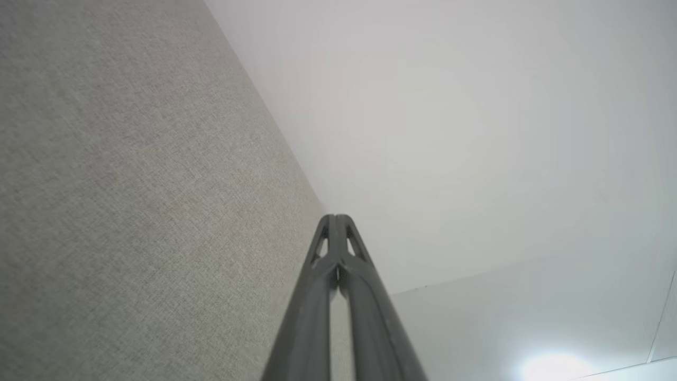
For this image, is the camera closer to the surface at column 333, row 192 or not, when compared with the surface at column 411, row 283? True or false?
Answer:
true
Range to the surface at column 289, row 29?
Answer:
about 51.2 cm
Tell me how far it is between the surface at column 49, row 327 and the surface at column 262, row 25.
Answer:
about 55.3 cm
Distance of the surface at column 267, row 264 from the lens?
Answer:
about 26.4 cm
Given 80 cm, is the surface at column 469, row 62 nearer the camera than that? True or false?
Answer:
true
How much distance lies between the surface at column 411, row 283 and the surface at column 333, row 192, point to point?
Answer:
about 41.6 cm
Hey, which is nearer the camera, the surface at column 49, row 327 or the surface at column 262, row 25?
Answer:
the surface at column 49, row 327
